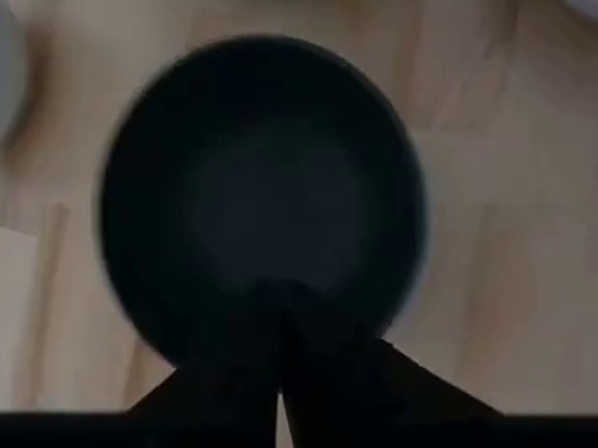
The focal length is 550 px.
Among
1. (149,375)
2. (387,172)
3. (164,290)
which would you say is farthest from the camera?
(149,375)

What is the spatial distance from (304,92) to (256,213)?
0.066 meters

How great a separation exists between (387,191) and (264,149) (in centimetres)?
6.7

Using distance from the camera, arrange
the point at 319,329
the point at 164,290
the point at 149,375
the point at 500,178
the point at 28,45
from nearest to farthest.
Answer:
the point at 319,329 < the point at 164,290 < the point at 500,178 < the point at 149,375 < the point at 28,45

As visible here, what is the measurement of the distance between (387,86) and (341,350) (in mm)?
257

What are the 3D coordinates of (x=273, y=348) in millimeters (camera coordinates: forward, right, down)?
(81, -4, 18)

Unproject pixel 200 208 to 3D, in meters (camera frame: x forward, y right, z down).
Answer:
(0.284, -0.052, -0.008)

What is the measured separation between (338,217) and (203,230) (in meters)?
0.070

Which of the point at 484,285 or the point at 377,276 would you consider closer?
the point at 377,276

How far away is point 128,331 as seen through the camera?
34.6 centimetres

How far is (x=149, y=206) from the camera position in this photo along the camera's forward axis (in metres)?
0.273

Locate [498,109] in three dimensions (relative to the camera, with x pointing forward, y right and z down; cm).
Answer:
(29.7, 10.1, -5.9)

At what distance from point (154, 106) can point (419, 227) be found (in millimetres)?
132

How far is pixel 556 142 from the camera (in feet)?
0.949

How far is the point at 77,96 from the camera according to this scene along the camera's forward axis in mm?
367

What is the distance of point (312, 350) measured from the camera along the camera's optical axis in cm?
7.8

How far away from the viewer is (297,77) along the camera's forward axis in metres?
0.248

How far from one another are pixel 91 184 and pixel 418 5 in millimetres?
231

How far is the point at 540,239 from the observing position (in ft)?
0.947

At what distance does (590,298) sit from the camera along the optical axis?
282 mm

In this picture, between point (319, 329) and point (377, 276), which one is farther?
point (377, 276)

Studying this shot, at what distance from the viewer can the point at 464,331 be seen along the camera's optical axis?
0.969ft

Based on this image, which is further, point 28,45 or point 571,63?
point 28,45
